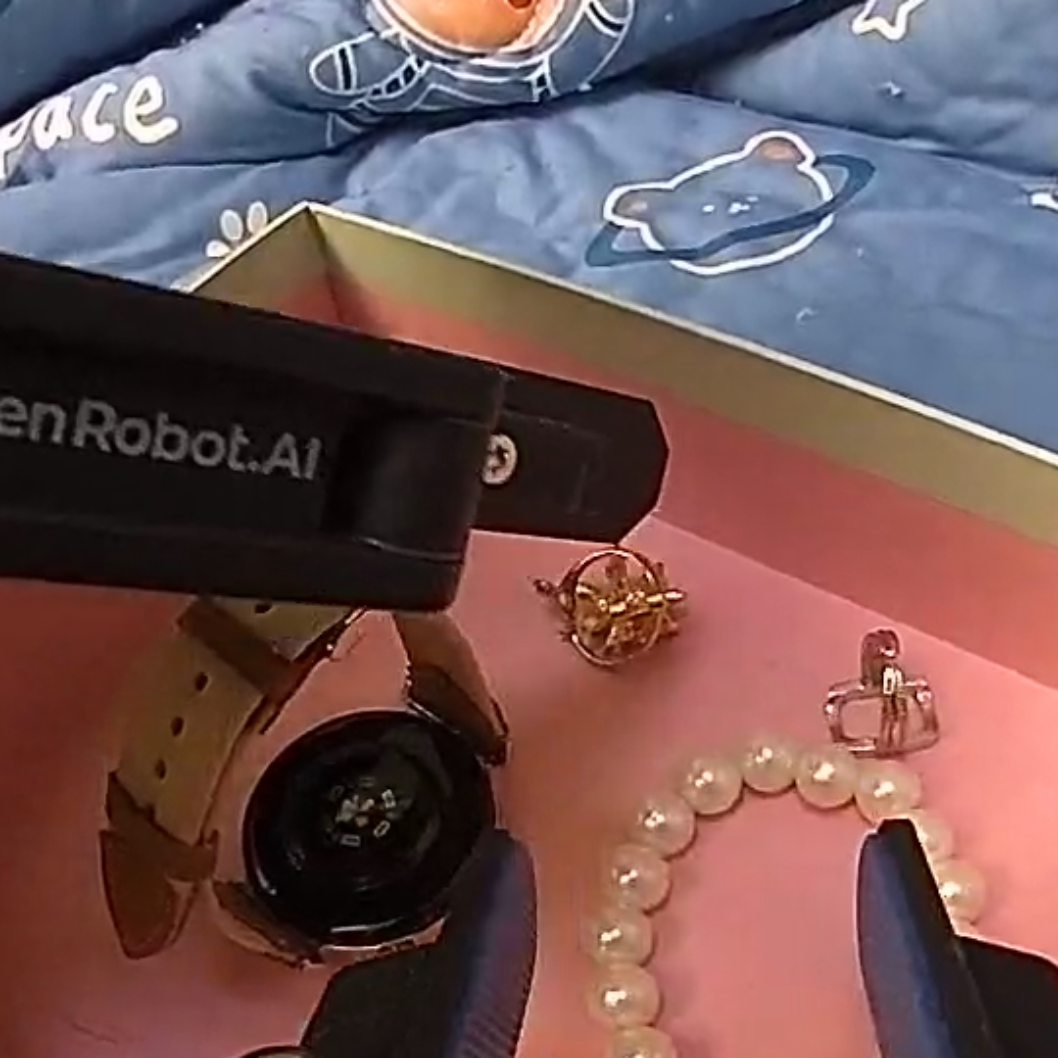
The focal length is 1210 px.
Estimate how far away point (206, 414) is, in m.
0.07
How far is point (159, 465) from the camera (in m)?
0.07
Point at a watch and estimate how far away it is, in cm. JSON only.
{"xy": [330, 825], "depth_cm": 17.0}
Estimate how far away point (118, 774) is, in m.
0.13
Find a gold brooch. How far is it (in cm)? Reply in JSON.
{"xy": [610, 604], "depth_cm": 19.7}
